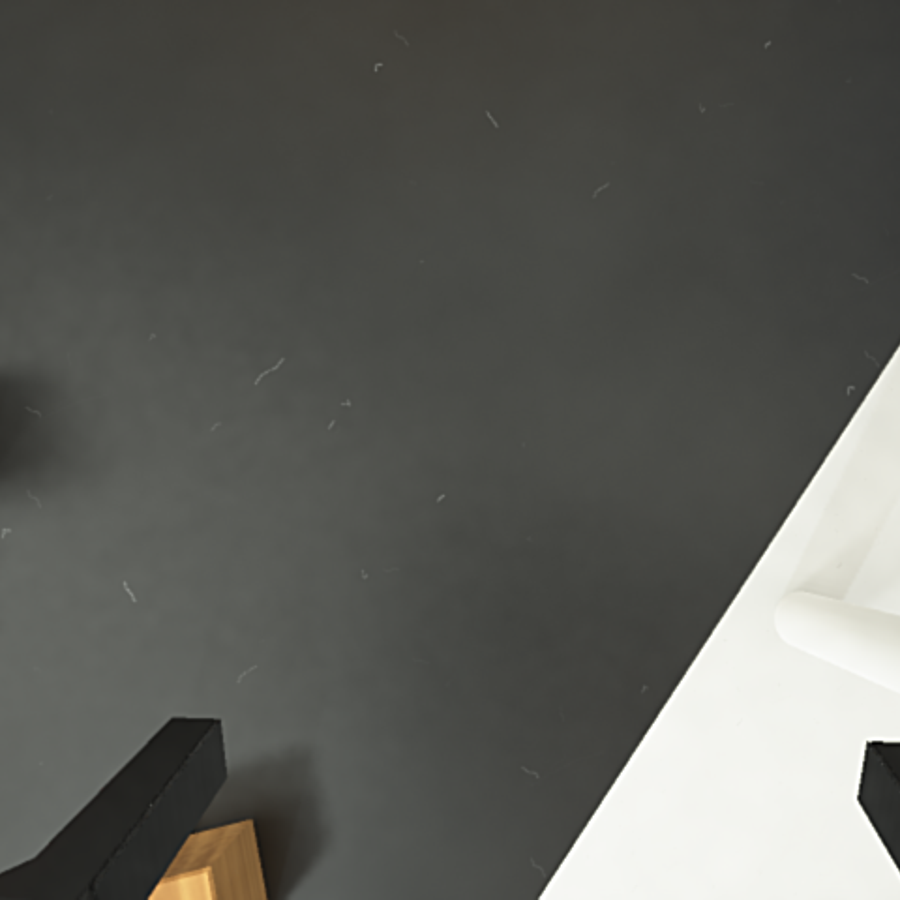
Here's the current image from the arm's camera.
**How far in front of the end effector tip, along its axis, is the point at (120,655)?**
108 millimeters

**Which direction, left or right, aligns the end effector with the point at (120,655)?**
left

